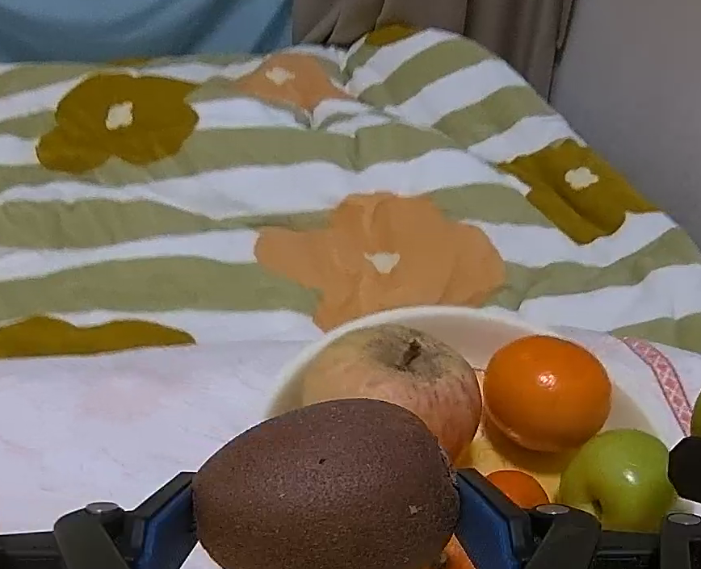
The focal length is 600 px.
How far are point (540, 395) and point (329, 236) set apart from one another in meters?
0.472

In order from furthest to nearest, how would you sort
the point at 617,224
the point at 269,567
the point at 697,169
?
the point at 697,169
the point at 617,224
the point at 269,567

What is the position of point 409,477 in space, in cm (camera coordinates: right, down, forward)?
(1.4, 4.4, 13.2)

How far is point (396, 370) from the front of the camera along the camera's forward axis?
22.4 centimetres

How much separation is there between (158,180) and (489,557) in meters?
0.714

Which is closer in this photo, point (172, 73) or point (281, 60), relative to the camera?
point (172, 73)

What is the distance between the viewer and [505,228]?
0.724 metres

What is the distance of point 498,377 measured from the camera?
0.861ft

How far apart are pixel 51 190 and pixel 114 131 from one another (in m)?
0.139

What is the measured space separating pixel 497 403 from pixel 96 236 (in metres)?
0.556

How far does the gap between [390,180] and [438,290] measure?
199mm

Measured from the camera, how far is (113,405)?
27.9 centimetres

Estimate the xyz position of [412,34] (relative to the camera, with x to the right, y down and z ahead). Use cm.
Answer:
(11.8, -47.3, 106.4)

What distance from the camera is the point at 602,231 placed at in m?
0.756

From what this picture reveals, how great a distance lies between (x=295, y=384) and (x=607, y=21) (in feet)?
3.924

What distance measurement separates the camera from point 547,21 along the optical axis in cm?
124.0

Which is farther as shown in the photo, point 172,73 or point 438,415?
point 172,73

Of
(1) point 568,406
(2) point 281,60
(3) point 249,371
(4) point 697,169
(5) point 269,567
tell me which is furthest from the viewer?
(2) point 281,60

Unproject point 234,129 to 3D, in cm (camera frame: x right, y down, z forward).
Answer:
(-15.2, -20.9, 77.8)

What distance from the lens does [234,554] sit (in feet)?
0.419

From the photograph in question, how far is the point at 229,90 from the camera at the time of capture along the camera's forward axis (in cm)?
86.1

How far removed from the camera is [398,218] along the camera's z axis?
726mm
